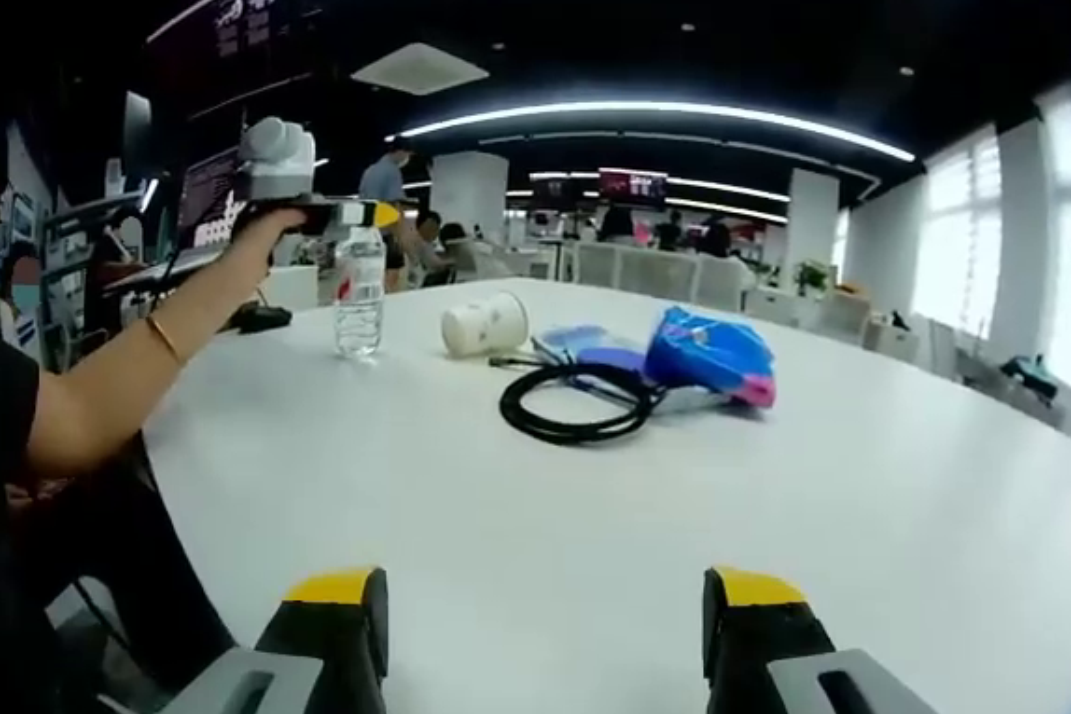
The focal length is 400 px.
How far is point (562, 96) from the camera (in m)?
3.52
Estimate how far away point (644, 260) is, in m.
1.90
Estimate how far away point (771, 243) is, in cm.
478.9
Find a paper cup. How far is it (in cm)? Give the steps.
Pixel: (491, 325)
Opposite edges: (444, 340), (524, 315)
Size in the image = sqrt((524 - 444)^2 + (340 - 315)^2) = 84 px
Physical size: about 9.7 cm
Distance = focal length * physical size / size in the image = 400 * 9.7 / 84 = 46.2 cm
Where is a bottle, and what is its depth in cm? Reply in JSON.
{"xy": [362, 252], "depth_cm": 37.4}
